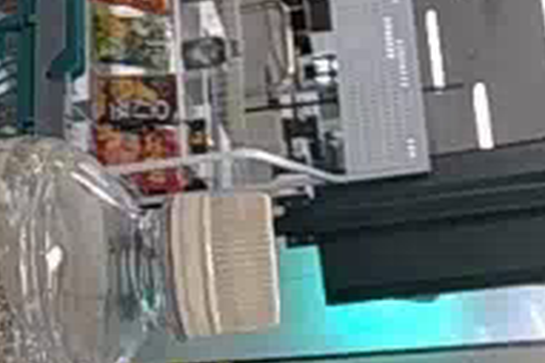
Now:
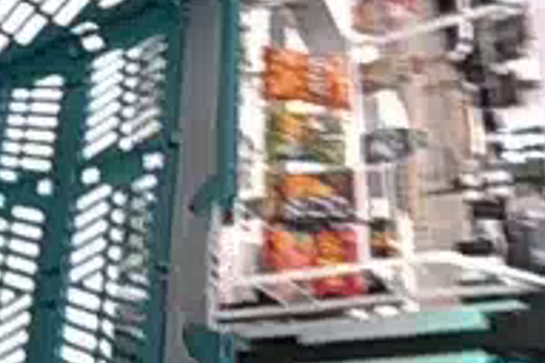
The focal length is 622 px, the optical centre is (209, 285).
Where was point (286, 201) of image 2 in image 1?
[114, 103]
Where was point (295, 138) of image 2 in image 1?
[121, 42]
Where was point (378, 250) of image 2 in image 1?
[196, 147]
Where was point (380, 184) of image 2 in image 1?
[202, 92]
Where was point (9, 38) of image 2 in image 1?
out of view
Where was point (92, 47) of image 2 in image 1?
out of view
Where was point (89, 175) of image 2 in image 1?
out of view
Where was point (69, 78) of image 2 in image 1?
out of view
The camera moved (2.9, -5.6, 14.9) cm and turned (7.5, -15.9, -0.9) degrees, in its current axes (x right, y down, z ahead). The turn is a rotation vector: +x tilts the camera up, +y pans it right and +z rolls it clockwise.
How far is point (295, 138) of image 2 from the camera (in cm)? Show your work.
Same point in image 1: (121, 42)
Lens distortion: small
Corrected for the turn = (121, 42) rotated by (-7.5, 15.9, 0.9) degrees = (298, 132)
Parallax in y = 132 - 138 = -6 px, too small to triangulate
Depth ≈ 154.2 cm
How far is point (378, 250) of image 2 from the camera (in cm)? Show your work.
Same point in image 1: (196, 147)
Lens distortion: small
Corrected for the turn = (196, 147) rotated by (-7.5, 15.9, 0.9) degrees = (372, 229)
Parallax in y = 229 - 250 = -21 px
Pixels from centre = 229 - 285 = -56 px
Depth = (focal length × move down - pixels from centre × move ahead) / parallax = (622 × (-5.6) - (-56) × 14.9) / (-21) = (-3483.2 - (-834.4)) / (-21) = -2648.8 / (-21) = 126.1 cm
